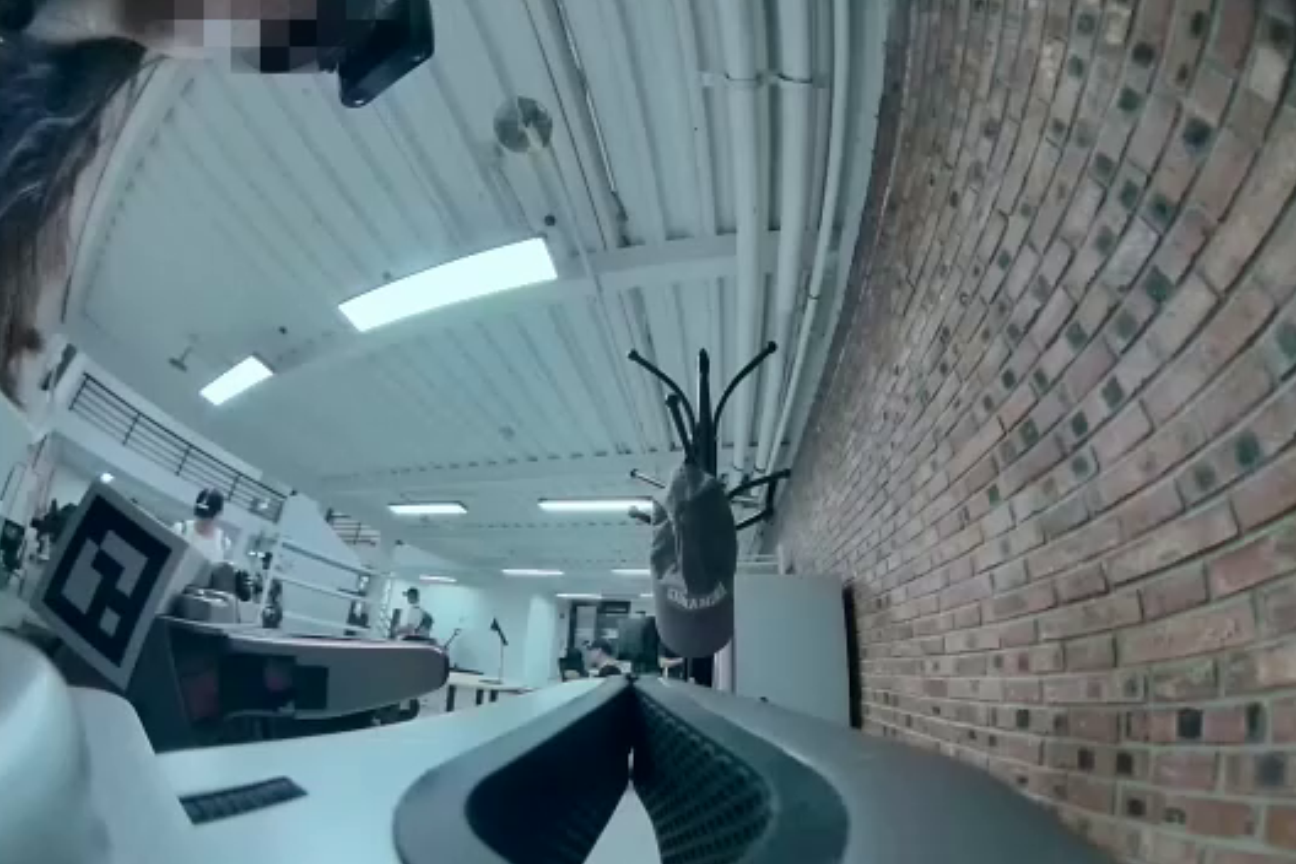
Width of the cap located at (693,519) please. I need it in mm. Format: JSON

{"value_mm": 120}

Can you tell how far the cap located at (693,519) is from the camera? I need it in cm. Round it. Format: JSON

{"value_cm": 50}

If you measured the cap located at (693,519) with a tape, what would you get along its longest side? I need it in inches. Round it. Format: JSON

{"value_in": 12}

